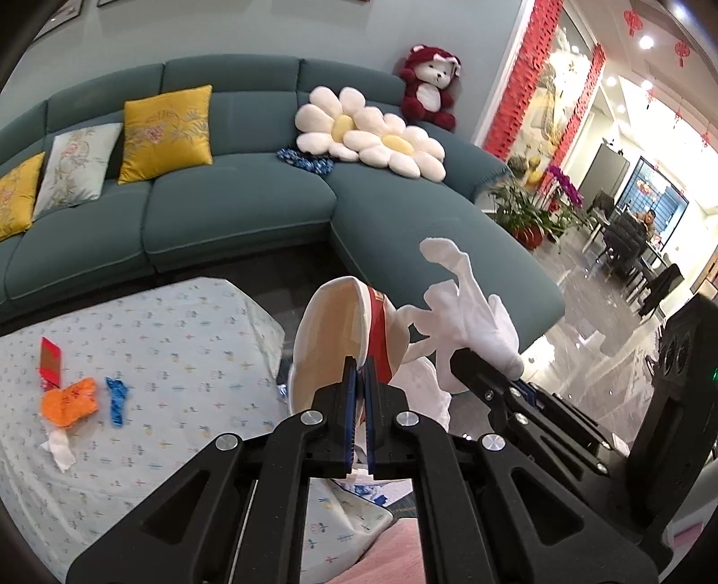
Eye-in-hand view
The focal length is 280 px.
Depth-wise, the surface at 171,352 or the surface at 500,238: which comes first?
the surface at 171,352
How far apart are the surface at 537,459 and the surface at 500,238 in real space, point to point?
about 112 cm
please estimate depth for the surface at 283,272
about 119 cm
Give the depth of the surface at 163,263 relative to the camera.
about 74 cm
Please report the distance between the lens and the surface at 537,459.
about 7 cm
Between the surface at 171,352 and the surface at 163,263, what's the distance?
about 53 cm
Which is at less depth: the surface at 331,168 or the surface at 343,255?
the surface at 343,255
